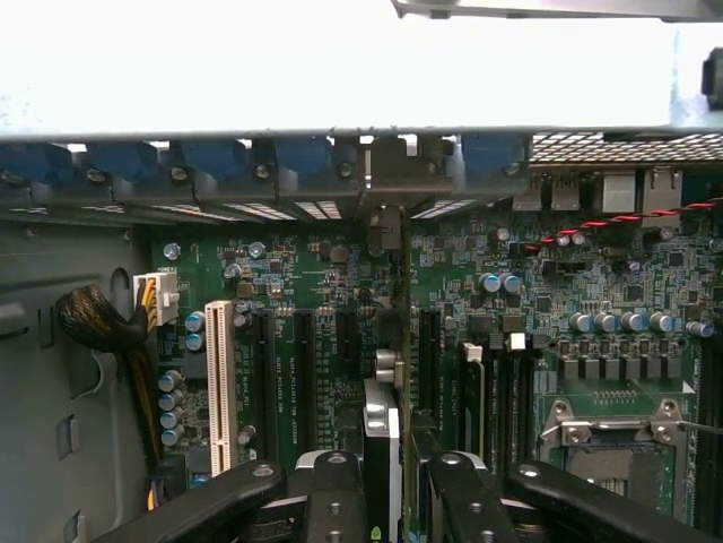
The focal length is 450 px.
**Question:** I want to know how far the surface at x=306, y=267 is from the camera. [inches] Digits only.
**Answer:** 8.7

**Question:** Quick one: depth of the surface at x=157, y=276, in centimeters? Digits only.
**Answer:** 19.8

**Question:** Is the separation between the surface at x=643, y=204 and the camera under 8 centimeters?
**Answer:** No.

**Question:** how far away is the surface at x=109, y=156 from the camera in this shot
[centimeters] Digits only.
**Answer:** 9.6

